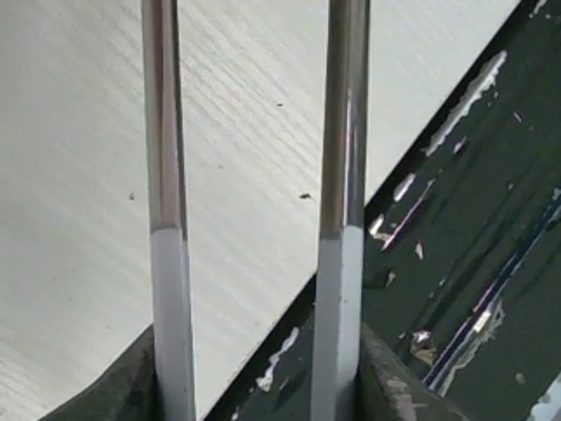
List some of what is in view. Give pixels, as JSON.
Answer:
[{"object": "metal tweezers", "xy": [343, 86]}]

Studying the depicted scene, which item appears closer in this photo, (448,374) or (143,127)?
(143,127)

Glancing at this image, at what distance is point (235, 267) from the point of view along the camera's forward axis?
9.79 inches

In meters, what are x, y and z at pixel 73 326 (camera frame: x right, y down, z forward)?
(-0.064, 0.036, 0.230)

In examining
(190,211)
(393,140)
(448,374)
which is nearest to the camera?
(190,211)

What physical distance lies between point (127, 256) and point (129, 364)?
0.12m

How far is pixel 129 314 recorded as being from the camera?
23.7 centimetres

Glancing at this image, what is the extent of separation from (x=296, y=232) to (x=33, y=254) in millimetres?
86

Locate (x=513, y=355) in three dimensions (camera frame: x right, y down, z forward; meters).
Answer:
(0.093, 0.058, 0.300)

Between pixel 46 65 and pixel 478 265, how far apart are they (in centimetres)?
17.1

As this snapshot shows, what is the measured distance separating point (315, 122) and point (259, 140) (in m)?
0.02

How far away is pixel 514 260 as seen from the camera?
29.2 cm

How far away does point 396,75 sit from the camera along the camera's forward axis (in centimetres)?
26.0

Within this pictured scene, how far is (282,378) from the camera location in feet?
0.86

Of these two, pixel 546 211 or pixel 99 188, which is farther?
pixel 546 211

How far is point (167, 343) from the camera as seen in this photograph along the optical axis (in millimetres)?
121

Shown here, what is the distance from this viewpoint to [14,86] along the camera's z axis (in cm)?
21.2

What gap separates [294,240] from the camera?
10.07 inches
